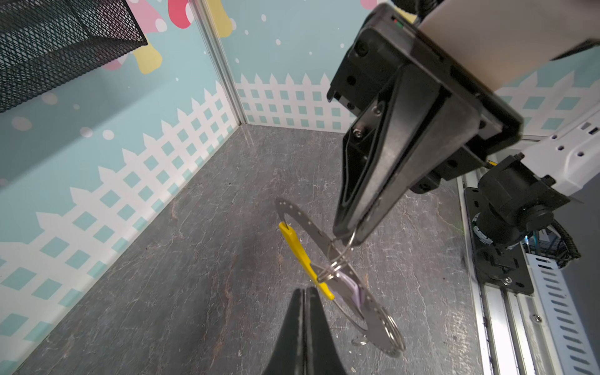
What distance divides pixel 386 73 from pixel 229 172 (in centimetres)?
58.8

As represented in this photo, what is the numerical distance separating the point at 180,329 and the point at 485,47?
0.504 metres

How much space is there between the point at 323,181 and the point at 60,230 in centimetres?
56.7

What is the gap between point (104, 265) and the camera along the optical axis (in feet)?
1.633

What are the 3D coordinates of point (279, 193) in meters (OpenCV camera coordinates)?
(-0.064, 0.030, 0.547)

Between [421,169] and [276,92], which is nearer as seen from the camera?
[421,169]

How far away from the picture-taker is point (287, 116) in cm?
78.2

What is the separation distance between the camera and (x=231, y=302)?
38.5cm

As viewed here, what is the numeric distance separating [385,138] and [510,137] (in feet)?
0.250

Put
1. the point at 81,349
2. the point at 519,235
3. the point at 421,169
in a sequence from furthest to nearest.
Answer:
the point at 81,349 > the point at 519,235 > the point at 421,169

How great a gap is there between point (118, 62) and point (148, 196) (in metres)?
0.305

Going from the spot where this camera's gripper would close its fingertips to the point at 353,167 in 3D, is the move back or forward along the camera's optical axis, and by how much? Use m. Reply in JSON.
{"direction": "forward", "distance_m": 0.034}

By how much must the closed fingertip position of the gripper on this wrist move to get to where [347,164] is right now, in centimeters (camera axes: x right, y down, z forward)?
(2.7, -6.1, 3.5)

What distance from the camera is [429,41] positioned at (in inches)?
4.31

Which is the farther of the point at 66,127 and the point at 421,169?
the point at 66,127

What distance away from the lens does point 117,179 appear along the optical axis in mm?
501

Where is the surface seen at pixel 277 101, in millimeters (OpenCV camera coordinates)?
(-93, -267, 751)

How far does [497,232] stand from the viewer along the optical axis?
351 millimetres

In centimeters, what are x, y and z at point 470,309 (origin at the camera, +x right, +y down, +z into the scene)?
(25.7, 18.6, 32.4)

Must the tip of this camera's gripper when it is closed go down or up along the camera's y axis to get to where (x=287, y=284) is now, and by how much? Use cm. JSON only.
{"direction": "down", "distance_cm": 12.9}

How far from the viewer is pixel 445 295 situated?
342 millimetres

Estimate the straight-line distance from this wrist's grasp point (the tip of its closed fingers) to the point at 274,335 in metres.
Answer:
0.311

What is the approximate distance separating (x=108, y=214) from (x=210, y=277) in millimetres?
302

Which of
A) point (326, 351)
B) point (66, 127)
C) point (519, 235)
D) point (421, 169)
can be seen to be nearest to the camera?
point (326, 351)

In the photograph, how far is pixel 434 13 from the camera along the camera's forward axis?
0.101 m

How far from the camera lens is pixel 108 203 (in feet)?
1.611

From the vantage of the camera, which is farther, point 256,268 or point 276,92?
point 276,92
